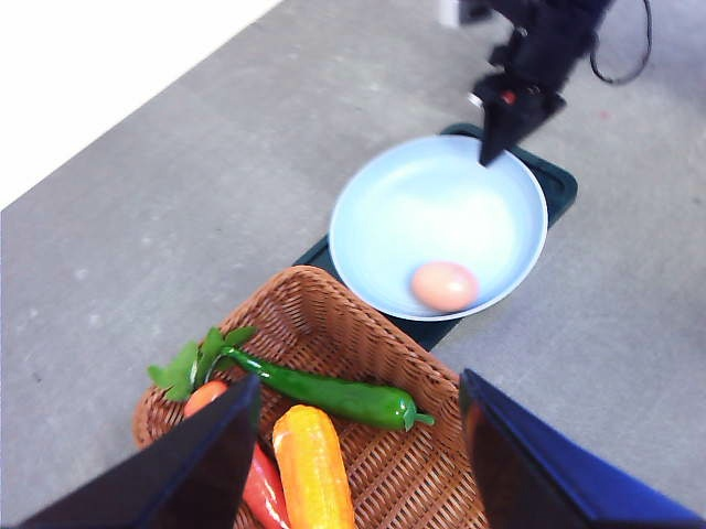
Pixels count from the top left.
I want to know how far point (300, 71) is from the camera.

27.9 in, roughly.

Guess how far point (426, 355) is from the lens.

14.8 in or so.

Estimate the camera's range to point (57, 169).

It's about 27.8 in away.

How far is point (426, 355) located from point (195, 222)?

Looks like 13.7 in.

How far back from the lens is point (195, 222)?

Looks like 23.2 in.

